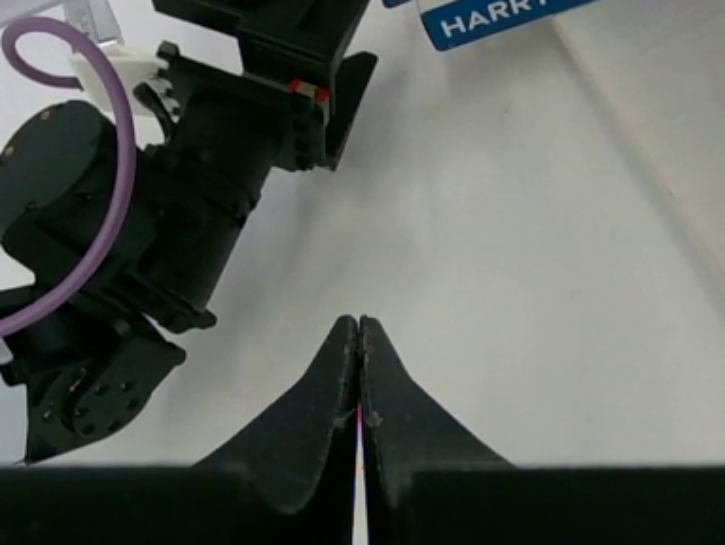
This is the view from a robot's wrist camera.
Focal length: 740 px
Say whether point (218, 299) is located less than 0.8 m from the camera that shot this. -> yes
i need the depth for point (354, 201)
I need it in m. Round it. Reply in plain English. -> It's 0.47 m away.
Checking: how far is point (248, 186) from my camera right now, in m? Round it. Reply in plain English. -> Roughly 0.37 m.
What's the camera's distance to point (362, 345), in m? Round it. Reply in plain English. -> I'd estimate 0.13 m.
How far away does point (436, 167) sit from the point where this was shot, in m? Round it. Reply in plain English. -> Its depth is about 0.46 m.
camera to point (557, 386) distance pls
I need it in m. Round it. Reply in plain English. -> The camera is 0.38 m from point (557, 386).
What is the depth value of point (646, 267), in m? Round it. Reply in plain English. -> Point (646, 267) sits about 0.38 m away.
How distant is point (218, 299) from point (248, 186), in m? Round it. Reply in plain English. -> Looks like 0.14 m.
